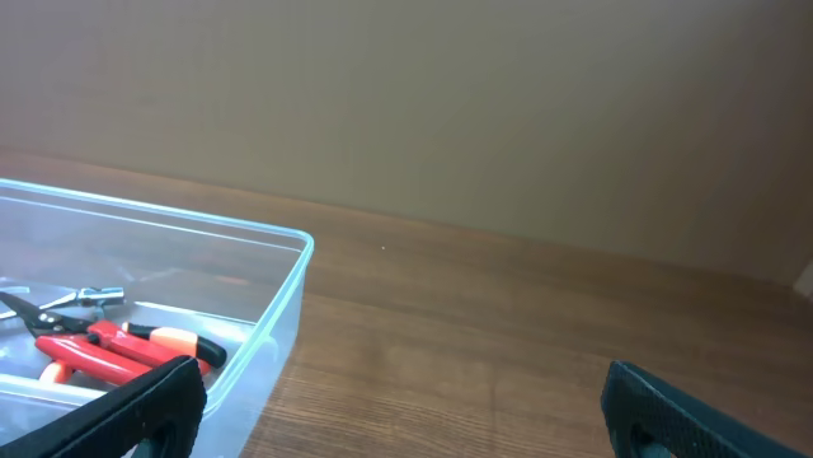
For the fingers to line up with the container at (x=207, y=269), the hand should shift 0.175m to the left.
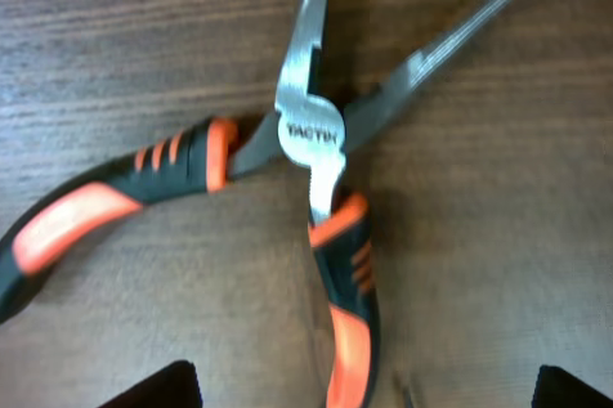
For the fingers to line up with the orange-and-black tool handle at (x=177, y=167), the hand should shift 0.045m to the left.
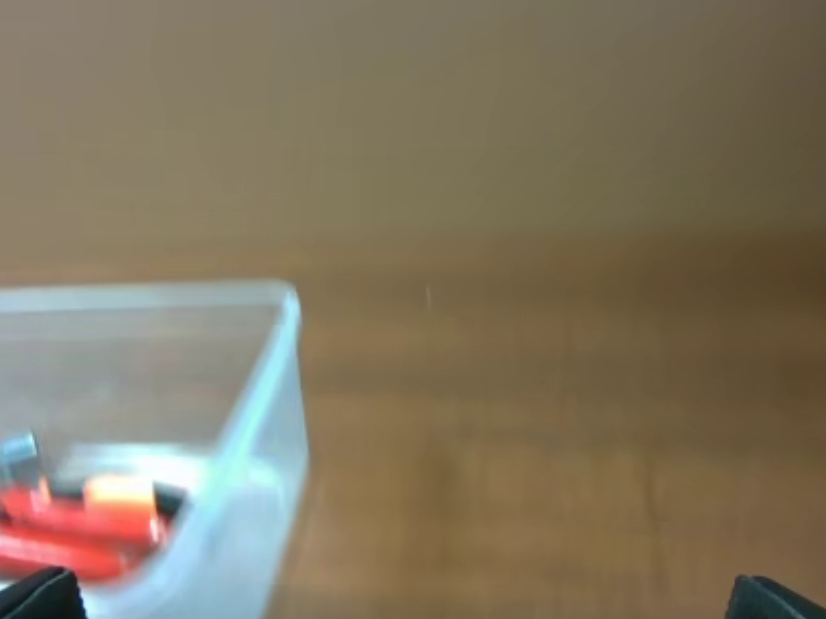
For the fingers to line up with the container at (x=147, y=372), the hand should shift 0.141m to the left.
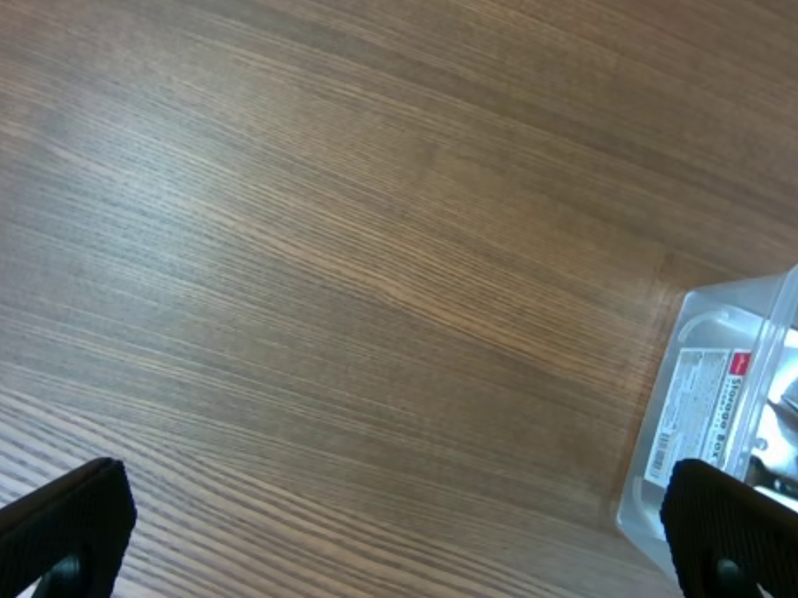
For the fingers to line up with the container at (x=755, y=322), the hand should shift 0.175m to the right.
